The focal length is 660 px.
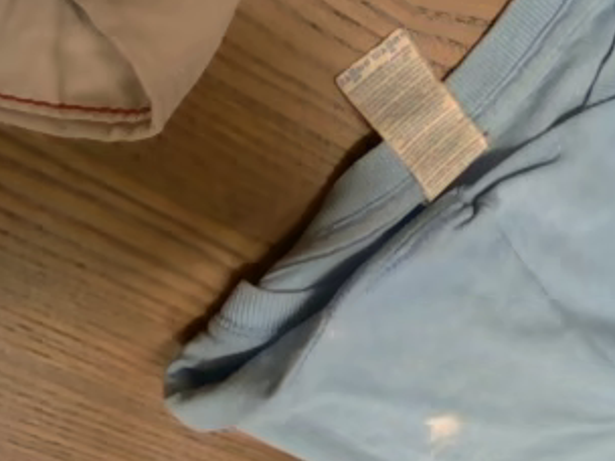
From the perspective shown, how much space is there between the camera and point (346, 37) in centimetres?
20.0

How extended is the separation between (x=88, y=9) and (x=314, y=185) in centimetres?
9.6

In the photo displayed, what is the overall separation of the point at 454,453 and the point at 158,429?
0.114 metres

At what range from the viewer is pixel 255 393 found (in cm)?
20.5

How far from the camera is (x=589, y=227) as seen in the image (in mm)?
225

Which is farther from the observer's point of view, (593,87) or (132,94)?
(593,87)

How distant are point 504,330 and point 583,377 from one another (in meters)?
0.043

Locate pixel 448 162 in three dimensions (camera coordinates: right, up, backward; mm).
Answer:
(45, 22, -209)

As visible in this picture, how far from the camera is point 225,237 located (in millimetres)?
216

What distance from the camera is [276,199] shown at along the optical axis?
0.702ft

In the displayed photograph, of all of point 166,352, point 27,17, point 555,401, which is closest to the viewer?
point 27,17

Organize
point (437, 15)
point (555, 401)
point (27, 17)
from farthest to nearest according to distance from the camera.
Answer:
1. point (555, 401)
2. point (437, 15)
3. point (27, 17)

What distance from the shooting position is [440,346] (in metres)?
0.234

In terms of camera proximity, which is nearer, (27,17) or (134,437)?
(27,17)

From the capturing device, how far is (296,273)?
207mm

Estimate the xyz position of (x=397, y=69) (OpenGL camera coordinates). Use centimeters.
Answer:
(2.8, 4.9, -20.3)

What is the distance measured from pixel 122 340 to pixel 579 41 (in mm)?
179

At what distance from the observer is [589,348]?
241 millimetres

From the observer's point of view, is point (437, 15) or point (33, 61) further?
point (437, 15)

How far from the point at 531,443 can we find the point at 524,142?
0.125 metres

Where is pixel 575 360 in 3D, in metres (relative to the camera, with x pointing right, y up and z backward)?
(0.104, -0.050, -0.243)

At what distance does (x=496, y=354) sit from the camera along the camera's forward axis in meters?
0.238

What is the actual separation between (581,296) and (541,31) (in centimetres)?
9.6
